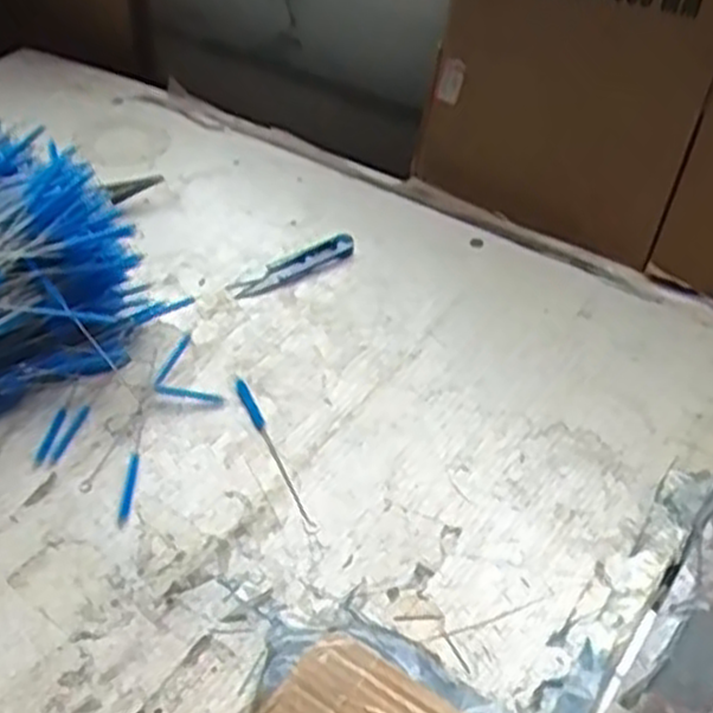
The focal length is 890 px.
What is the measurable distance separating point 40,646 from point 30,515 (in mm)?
86

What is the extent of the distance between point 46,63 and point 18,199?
1.794 ft

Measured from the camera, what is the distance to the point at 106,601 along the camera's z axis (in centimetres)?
46.7

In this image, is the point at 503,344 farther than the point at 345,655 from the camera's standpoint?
Yes

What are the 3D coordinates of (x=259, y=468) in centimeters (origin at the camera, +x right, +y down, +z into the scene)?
(-5.9, 6.8, 53.6)

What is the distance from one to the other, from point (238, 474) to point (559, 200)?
1.178 feet

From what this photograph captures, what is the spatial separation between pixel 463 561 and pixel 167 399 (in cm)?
21.5

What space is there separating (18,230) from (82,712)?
0.975 feet

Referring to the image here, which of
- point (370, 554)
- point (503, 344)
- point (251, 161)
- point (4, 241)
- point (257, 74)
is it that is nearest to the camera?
point (370, 554)

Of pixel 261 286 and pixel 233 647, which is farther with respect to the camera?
pixel 261 286

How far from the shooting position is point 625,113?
0.676 meters

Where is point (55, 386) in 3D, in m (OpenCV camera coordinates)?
(-0.195, 0.020, 0.569)

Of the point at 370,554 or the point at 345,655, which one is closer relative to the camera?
the point at 345,655

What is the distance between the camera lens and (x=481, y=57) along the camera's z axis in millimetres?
740

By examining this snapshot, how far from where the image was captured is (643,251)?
0.685 m

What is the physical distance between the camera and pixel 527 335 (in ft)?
2.083

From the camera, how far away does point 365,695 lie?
42.5 cm

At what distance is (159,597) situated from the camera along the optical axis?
1.534ft

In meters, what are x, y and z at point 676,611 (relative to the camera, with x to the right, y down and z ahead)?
(0.165, 0.131, 0.459)

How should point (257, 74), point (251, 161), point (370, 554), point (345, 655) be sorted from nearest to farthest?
point (345, 655)
point (370, 554)
point (251, 161)
point (257, 74)

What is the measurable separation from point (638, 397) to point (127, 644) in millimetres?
357

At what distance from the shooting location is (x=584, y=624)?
0.465m

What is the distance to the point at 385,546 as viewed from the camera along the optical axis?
1.632ft
